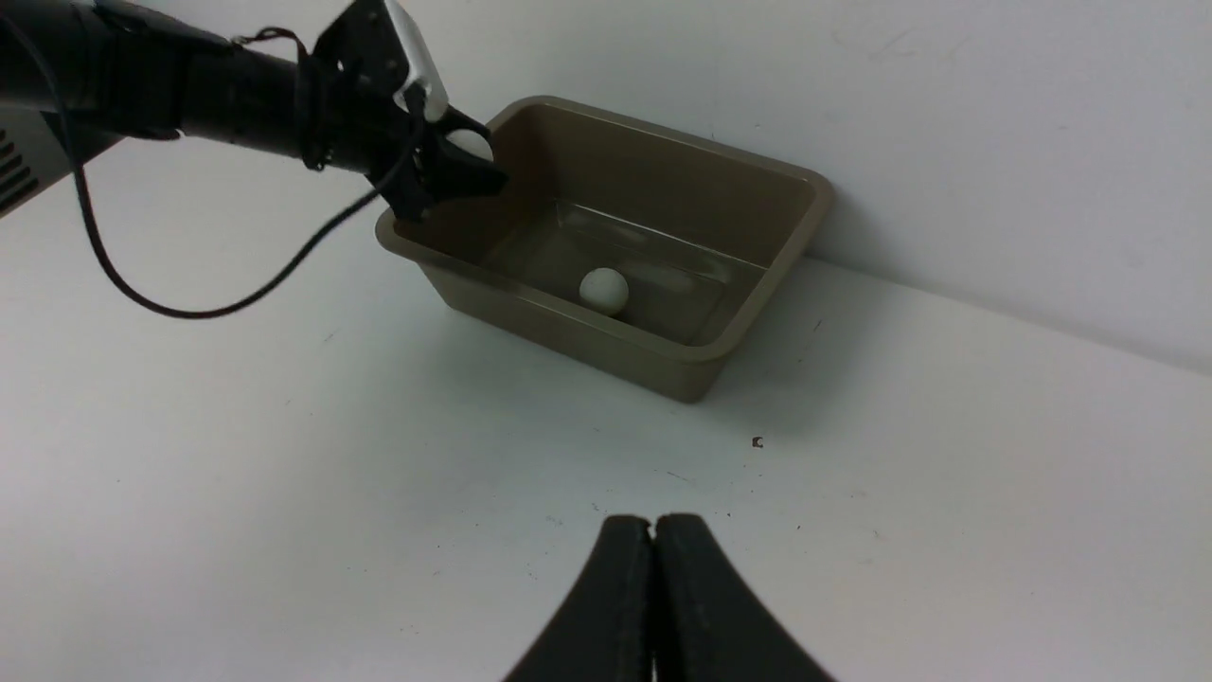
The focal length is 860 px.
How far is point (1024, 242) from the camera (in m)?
0.66
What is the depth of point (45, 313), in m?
0.74
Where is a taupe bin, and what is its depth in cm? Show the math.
Position in the image: (632, 197)
Edges: (550, 348), (642, 122)
Apparent size = √((642 − 550)² + (348 − 122)²) = 244 px
Real size ≈ 21.1 cm
Distance from the camera = focal length × real size ÷ apparent size = 860 × 21.1 ÷ 244 = 74.4 cm
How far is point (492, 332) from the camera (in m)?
0.71
